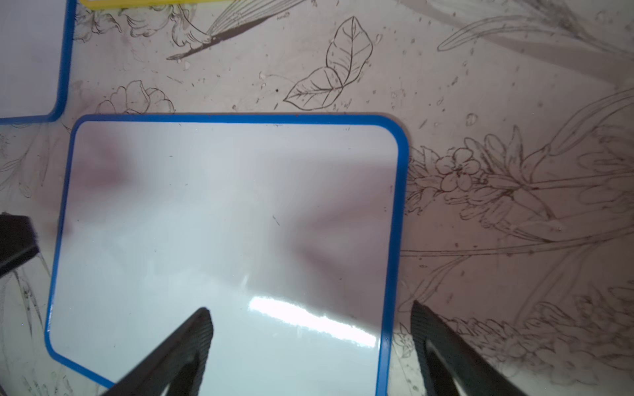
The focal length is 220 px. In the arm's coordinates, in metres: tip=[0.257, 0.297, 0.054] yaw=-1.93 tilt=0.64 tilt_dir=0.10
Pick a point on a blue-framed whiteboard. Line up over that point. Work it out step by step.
Blue-framed whiteboard: at (241, 215)
Going straight down, the gripper lands at: (335, 289)
Offset right in the picture: about -0.068 m
Offset up in the picture: about 0.043 m
Picture right, in the arm's axes = (cos(yaw), sin(yaw)) = (cos(-1.93), sin(-1.93)) = (-0.352, -0.936)
Picture up, in the arm's axes = (-sin(yaw), cos(yaw)) = (0.936, -0.352)
Move = offset right * picture right + offset up * picture up = -0.068 * (-0.352, -0.936) + 0.043 * (0.936, -0.352) = (0.064, 0.049) m
New position = tip + move = (0.257, 0.297) + (0.064, 0.049) = (0.321, 0.346) m
Distance to move = sqrt(0.064^2 + 0.049^2) = 0.081 m
Already lined up (within 0.02 m)? 0.081 >= 0.02, so no
